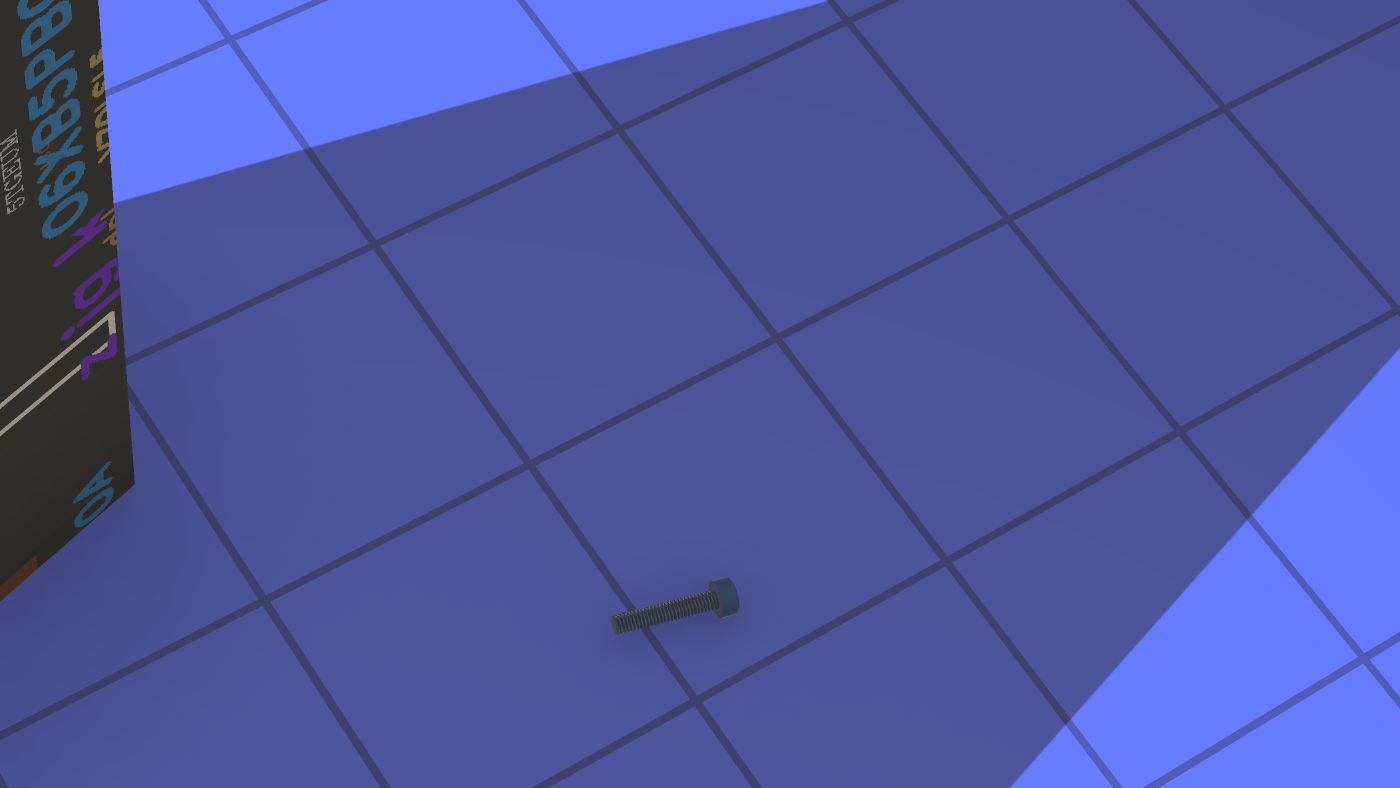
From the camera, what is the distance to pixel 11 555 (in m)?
0.445

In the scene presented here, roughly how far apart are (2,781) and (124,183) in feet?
0.333

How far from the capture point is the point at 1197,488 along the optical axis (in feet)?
1.594

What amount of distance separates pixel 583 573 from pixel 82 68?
0.125 metres

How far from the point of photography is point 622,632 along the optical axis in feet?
1.507

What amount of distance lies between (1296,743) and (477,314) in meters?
0.139

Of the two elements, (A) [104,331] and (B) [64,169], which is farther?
(A) [104,331]

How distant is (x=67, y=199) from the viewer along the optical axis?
0.392m

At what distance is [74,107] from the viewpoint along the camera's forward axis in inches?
14.91

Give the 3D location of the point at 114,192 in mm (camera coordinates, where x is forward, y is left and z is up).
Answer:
(491, 90, 31)

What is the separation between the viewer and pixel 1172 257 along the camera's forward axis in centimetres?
50.8

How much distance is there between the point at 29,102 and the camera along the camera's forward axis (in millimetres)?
369

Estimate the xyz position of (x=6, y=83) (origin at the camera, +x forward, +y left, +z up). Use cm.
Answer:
(36.3, 7.9, 3.5)

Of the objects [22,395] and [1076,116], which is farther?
[1076,116]

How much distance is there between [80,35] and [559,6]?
16.0 centimetres

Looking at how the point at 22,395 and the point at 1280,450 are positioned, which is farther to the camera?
the point at 1280,450

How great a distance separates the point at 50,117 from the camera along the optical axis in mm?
376
